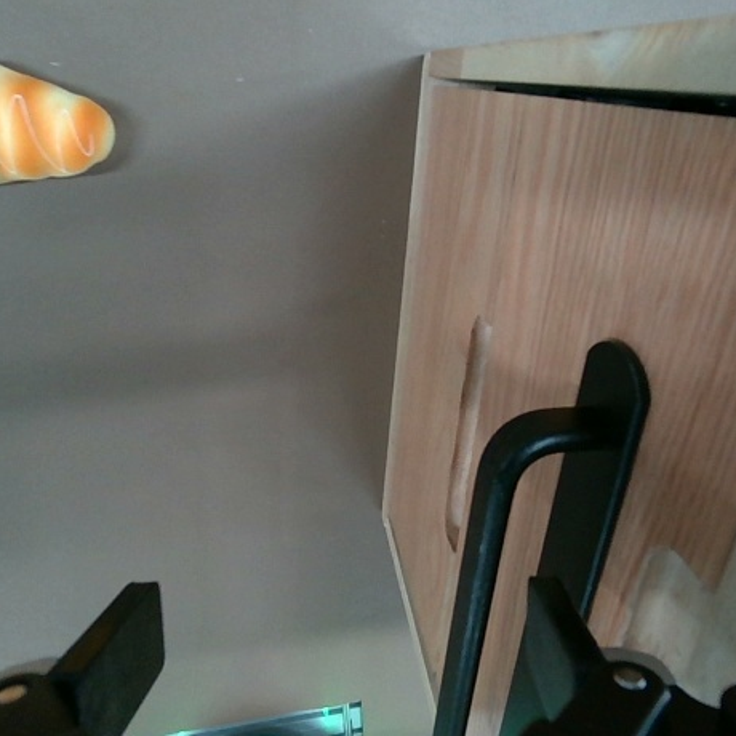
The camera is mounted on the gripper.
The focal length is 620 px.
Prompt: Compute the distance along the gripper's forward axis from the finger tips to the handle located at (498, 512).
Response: 0.9 cm

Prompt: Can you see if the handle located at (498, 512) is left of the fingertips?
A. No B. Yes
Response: A

